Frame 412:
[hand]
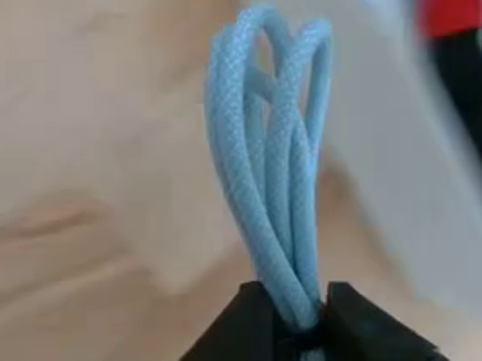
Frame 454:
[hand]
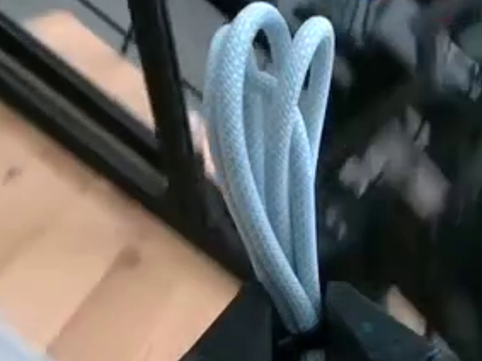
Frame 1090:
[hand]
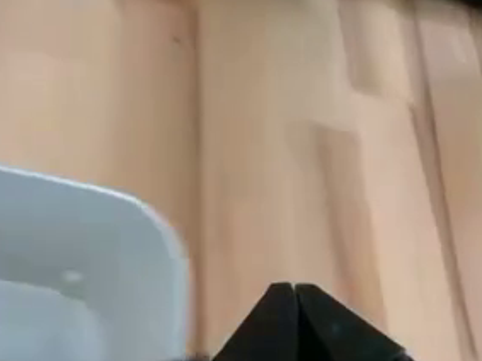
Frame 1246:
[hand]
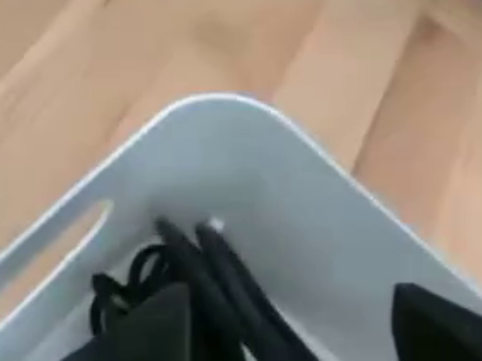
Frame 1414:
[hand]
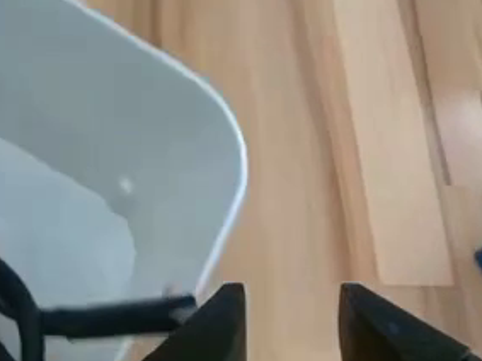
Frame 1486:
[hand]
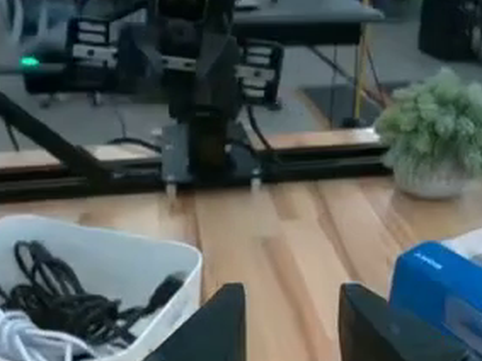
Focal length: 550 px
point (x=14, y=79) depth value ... 1073 mm
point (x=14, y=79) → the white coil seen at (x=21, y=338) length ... 804 mm
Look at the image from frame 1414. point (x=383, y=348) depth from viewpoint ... 79 mm
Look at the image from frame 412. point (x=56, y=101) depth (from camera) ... 145 mm
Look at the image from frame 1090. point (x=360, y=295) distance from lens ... 264 mm
